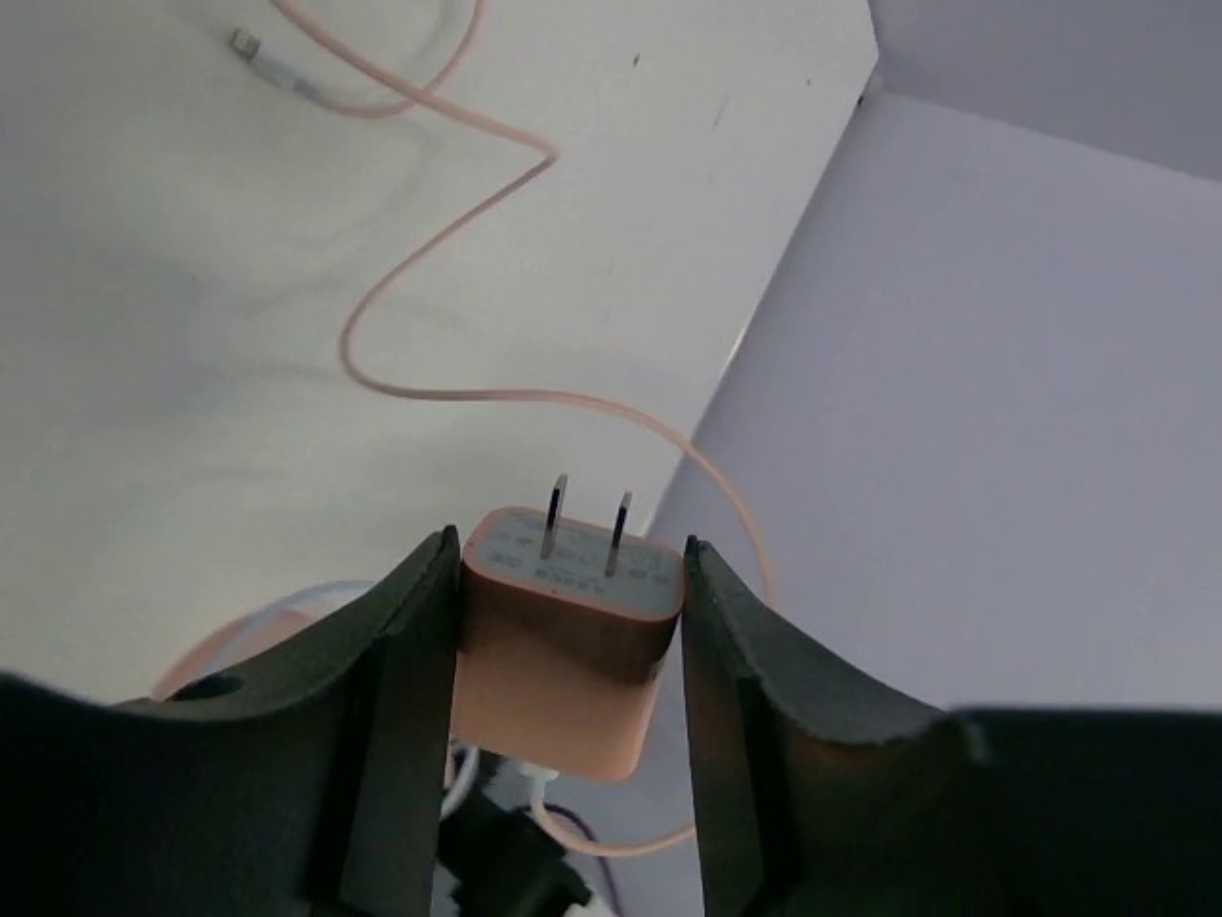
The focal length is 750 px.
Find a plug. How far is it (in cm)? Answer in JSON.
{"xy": [569, 602], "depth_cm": 13.6}
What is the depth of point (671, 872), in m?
0.848
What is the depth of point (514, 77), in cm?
33.8
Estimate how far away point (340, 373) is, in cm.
33.8
